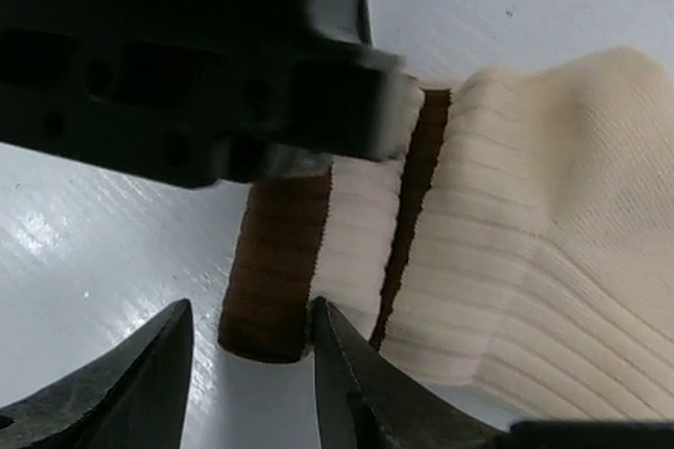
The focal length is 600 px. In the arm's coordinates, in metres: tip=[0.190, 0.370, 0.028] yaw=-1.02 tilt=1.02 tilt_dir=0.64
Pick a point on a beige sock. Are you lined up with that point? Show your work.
Beige sock: pixel (576, 271)
Spot straight below the gripper: (250, 318)
Gap right in the picture ≈ 0.081 m
Gap up in the picture ≈ 0.011 m
Picture right, in the arm's axes = (cos(yaw), sin(yaw)) = (cos(-1.02), sin(-1.02)) = (0.523, -0.852)
Picture up, in the arm's axes = (-sin(yaw), cos(yaw)) = (0.852, 0.523)
Move = gap right · picture right + gap up · picture up = 0.081 · (0.523, -0.852) + 0.011 · (0.852, 0.523) = (0.052, -0.063) m
New position = tip + move = (0.190, 0.370) + (0.052, -0.063) = (0.242, 0.307) m
Length of the move = √(0.052² + (-0.063)²) = 0.082 m
Lined up (within 0.02 m)? 0.082 ≥ 0.02, so no
